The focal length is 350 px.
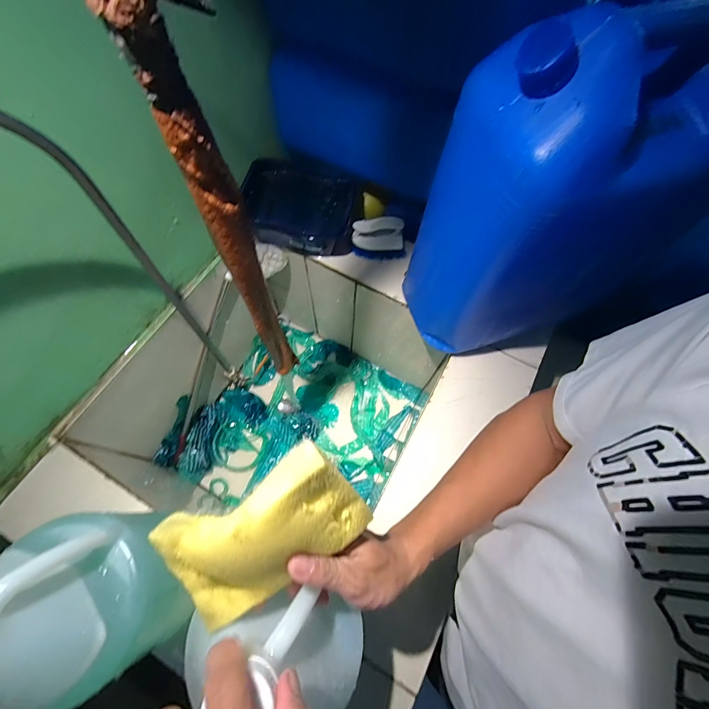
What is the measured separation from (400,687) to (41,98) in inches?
32.19

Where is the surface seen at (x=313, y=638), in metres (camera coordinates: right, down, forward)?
(-0.032, 0.225, 0.276)

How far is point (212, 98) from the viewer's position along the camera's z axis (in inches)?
22.12

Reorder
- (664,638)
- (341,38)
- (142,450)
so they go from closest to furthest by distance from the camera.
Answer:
(664,638) < (341,38) < (142,450)

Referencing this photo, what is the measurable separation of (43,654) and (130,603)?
6.6 cm

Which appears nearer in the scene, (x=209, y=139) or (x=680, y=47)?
(x=209, y=139)

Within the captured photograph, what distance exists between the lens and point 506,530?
1.020 feet

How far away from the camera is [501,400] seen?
0.581 meters

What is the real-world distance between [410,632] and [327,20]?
813 mm

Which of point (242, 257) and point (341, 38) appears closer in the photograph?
point (242, 257)

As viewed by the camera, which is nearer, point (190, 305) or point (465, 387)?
point (465, 387)

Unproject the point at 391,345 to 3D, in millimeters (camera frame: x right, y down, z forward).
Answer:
(108, -27, 1016)

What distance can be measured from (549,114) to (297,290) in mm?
804

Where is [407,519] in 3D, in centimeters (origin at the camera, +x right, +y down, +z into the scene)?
(5.1, 15.8, 33.3)

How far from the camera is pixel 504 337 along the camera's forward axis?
22.18 inches

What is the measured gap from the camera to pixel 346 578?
0.255m

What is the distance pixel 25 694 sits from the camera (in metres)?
0.245

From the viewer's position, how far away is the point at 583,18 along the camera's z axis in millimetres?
252

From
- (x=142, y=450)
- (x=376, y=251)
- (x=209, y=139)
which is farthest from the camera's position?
(x=142, y=450)

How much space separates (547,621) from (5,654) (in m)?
0.358

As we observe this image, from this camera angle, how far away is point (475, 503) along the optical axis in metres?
0.329

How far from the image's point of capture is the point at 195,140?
22.7 cm

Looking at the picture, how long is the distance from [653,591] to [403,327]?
86.9 centimetres
